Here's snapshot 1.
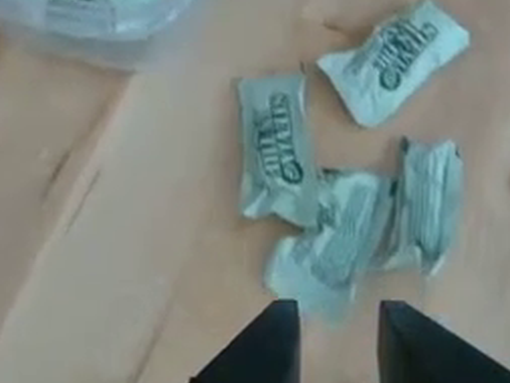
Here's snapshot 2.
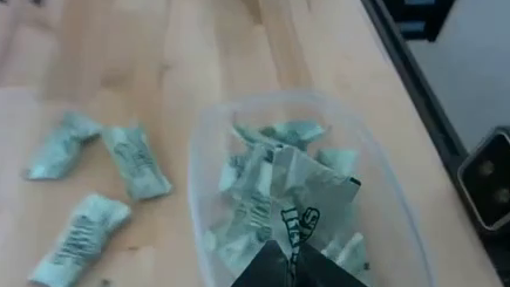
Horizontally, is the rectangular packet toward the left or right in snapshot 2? left
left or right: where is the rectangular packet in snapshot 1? right
